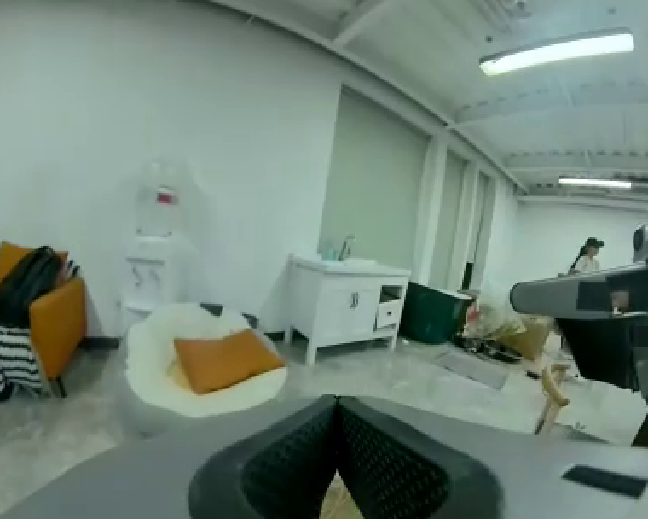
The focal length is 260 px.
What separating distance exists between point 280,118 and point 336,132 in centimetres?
60.1

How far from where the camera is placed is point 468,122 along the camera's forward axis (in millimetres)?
2741

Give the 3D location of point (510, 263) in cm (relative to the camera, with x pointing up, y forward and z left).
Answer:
(-7.0, 474.8, -399.5)

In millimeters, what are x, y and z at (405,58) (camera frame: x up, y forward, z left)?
(2002, 2119, -779)

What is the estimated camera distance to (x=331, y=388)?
1573 millimetres

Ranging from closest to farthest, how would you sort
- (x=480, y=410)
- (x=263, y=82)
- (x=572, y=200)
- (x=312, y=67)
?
(x=480, y=410), (x=263, y=82), (x=312, y=67), (x=572, y=200)

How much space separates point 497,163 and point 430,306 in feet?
9.866

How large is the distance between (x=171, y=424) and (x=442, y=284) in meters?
3.648

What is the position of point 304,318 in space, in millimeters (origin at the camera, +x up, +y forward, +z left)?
(-456, 1955, 153)

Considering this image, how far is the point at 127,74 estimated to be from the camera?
1303mm

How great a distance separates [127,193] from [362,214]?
6.731ft

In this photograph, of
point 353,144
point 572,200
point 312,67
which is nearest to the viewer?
point 312,67

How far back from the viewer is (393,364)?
201.0 cm

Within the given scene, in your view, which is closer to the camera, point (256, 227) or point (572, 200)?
point (256, 227)

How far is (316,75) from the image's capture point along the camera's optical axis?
204.8 cm

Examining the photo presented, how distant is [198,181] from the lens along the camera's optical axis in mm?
1706

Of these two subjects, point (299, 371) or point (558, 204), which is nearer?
point (299, 371)

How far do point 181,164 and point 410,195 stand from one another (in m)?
2.487

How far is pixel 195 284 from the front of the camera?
5.839ft

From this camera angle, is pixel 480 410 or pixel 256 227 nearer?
pixel 480 410

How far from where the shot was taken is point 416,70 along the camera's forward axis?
89.57 inches

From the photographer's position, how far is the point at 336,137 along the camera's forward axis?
2.319 m

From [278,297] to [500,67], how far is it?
2.635 meters
